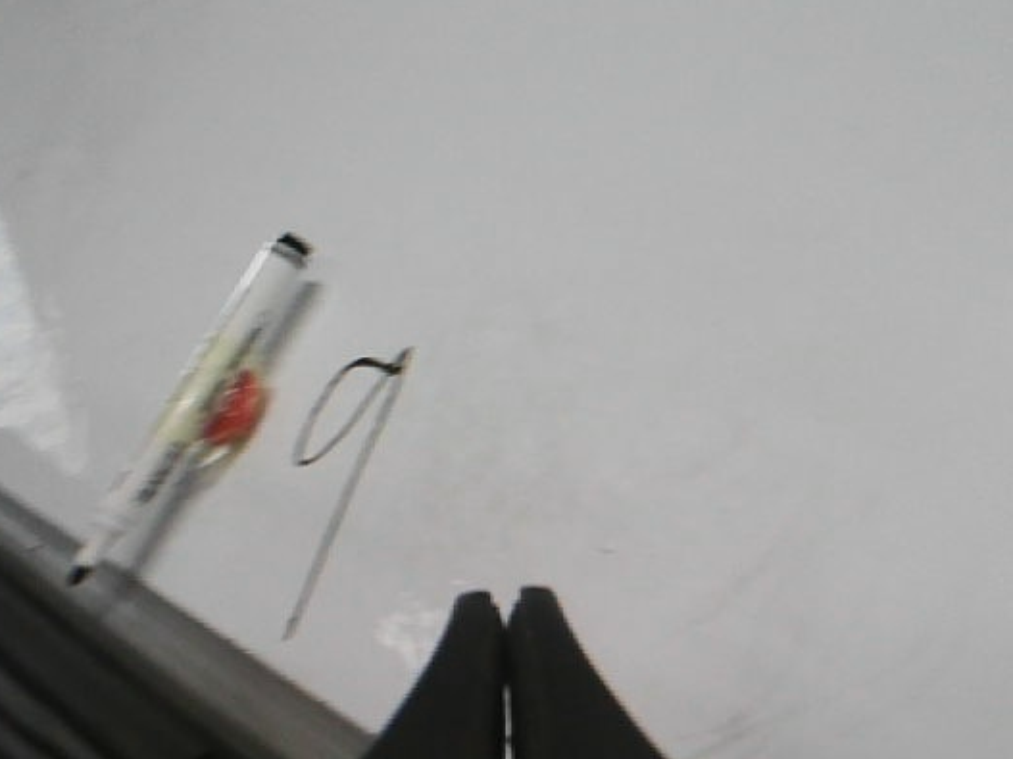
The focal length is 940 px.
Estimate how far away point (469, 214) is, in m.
0.329
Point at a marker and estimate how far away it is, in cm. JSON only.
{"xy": [212, 412], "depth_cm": 33.8}
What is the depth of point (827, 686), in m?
0.208
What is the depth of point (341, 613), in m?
0.287
